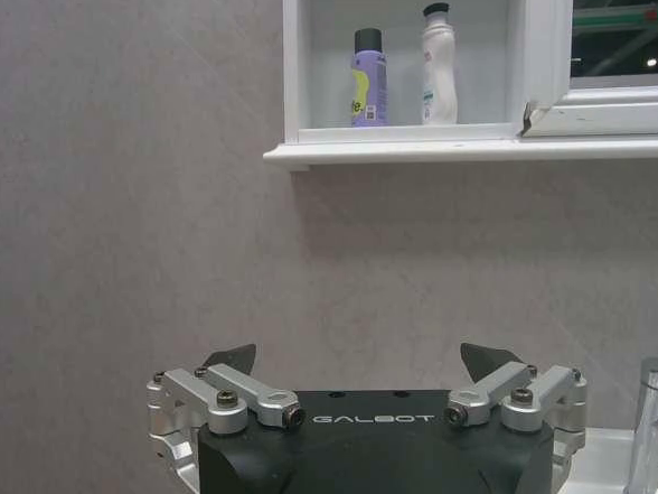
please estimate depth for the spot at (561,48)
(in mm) 470 millimetres
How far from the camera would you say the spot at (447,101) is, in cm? 53 centimetres
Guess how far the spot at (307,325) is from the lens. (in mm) 661 millimetres
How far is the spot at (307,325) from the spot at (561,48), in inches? 19 inches
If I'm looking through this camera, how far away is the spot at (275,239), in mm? 657 millimetres
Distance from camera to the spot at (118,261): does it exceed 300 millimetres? yes
